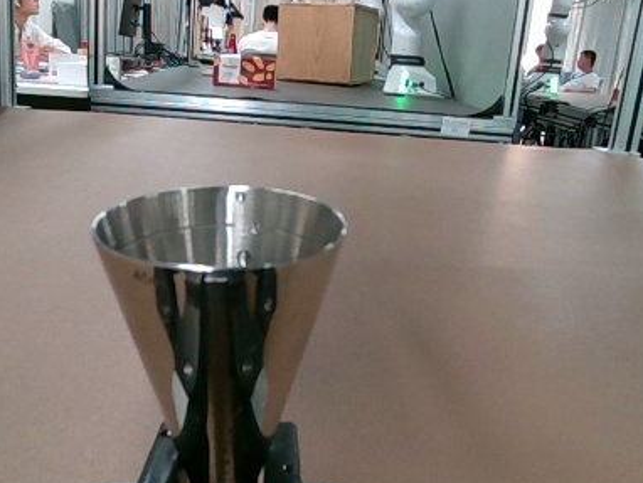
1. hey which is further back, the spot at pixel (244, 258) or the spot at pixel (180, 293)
the spot at pixel (244, 258)
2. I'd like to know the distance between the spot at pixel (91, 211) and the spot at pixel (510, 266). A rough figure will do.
35 centimeters
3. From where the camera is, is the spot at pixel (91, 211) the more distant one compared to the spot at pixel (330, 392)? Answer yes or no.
yes
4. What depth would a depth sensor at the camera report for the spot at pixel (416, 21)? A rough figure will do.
234 centimeters
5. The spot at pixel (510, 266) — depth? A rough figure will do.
51 centimeters
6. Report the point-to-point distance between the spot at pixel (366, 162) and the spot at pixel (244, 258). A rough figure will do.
80 centimeters
